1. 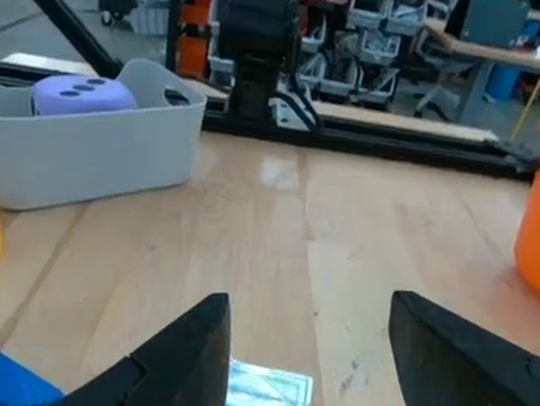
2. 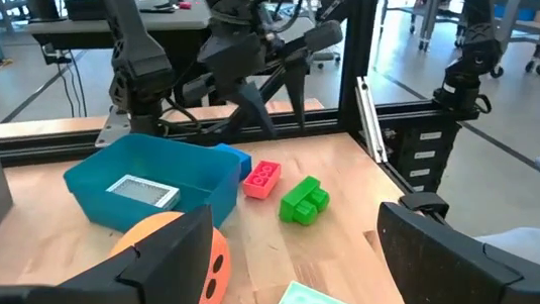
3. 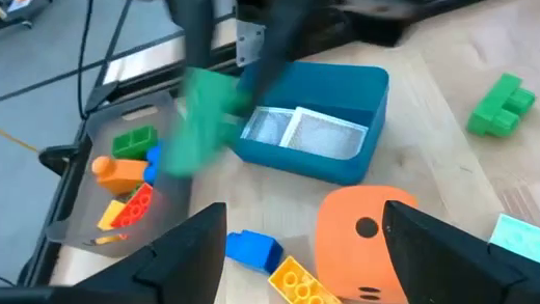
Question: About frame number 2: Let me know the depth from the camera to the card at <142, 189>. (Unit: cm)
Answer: 40.9

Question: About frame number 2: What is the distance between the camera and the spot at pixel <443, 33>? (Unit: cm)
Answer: 483.1

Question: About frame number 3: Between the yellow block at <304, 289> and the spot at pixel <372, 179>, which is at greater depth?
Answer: spot at pixel <372, 179>

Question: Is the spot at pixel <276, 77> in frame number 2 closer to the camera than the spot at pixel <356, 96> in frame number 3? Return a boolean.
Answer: false

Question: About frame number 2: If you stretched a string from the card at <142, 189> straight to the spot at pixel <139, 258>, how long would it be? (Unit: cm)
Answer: 36.8

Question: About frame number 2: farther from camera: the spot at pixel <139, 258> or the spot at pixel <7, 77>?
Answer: spot at pixel <7, 77>

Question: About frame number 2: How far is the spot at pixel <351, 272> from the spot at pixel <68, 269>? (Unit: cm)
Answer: 30.0

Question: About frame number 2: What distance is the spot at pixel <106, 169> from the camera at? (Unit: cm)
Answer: 43.7

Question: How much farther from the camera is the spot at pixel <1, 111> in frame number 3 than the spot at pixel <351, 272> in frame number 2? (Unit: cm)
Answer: 239.6

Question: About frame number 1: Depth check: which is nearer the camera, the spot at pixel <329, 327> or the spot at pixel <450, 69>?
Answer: spot at pixel <329, 327>

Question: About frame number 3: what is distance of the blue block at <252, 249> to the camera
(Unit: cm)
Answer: 33.4

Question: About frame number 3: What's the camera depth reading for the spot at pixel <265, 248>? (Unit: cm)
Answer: 33.0

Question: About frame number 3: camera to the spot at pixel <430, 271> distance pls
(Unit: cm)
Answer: 7.9

